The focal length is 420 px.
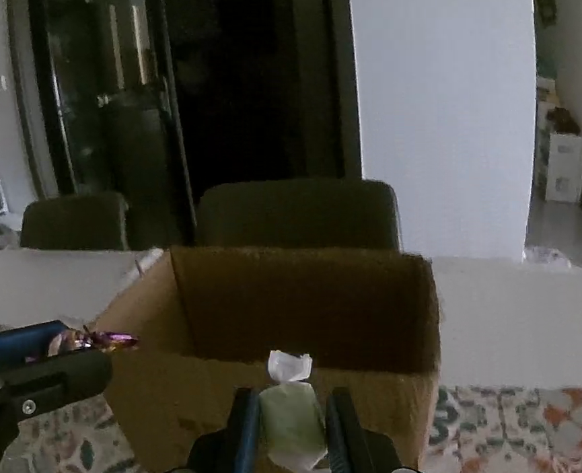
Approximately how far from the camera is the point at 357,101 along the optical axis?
1305 mm

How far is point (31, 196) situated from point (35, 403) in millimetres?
2148

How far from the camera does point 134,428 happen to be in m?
0.28

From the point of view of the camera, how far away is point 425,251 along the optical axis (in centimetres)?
145.2

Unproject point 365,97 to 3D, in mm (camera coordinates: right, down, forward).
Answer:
(238, -459, 1292)

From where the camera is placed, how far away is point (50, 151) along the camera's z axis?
1.80 m

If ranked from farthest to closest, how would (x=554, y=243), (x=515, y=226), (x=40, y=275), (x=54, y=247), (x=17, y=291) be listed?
(x=554, y=243)
(x=515, y=226)
(x=54, y=247)
(x=40, y=275)
(x=17, y=291)

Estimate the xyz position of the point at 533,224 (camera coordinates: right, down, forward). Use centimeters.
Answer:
(173.3, -13.2, 261.6)

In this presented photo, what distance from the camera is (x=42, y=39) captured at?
5.178ft

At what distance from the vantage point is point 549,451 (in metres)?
0.28

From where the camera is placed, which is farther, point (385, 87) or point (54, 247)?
point (385, 87)

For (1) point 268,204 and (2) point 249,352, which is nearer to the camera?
(2) point 249,352

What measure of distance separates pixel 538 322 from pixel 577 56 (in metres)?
3.45

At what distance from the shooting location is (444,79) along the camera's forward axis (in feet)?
3.95

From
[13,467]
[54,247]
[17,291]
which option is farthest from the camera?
[54,247]

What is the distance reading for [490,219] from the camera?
1.34 m

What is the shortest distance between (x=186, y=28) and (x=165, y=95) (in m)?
0.29

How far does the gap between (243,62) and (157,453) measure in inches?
58.97

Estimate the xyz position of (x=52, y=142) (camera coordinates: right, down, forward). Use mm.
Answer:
(-1170, -499, 1783)

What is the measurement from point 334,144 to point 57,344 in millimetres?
1465

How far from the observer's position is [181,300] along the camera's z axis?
39.2 centimetres

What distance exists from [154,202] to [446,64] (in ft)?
4.36
